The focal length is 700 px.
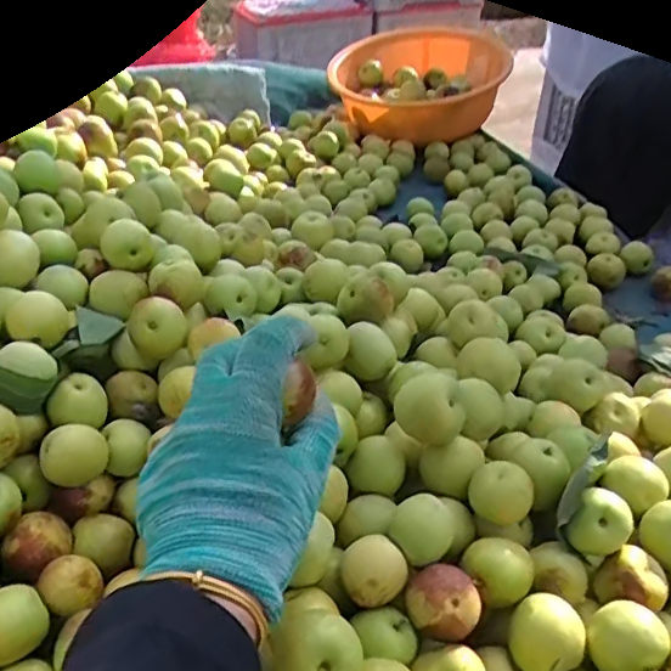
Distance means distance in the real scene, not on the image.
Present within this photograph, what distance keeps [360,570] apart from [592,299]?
45.8cm

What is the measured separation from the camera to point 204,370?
316 millimetres

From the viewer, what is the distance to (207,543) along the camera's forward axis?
0.268 m

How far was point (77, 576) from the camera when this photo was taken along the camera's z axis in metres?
0.376

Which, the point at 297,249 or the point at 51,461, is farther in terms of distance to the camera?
the point at 297,249

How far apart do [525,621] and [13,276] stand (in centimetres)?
38.1

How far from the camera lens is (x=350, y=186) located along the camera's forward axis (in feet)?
2.810

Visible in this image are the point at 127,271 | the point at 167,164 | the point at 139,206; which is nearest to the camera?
the point at 127,271

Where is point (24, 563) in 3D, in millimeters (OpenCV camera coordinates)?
(-172, 127, 387)

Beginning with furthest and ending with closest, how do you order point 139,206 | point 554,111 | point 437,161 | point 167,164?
point 554,111, point 437,161, point 167,164, point 139,206

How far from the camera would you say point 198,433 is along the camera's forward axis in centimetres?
28.7

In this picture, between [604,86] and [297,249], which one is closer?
[297,249]

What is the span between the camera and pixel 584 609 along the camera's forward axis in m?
0.373

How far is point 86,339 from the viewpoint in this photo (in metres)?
0.455

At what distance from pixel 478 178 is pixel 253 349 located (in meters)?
0.692

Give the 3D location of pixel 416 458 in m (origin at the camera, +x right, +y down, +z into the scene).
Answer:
(0.049, 0.074, 0.420)

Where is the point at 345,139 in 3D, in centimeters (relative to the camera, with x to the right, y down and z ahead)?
(1.4, -26.4, 93.8)

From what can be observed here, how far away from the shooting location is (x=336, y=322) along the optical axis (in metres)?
0.441

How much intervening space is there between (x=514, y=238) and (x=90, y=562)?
565 millimetres

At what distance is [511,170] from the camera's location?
91.5 centimetres

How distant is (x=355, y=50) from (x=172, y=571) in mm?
933

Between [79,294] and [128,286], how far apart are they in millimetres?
32

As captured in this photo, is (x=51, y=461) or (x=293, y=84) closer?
(x=51, y=461)
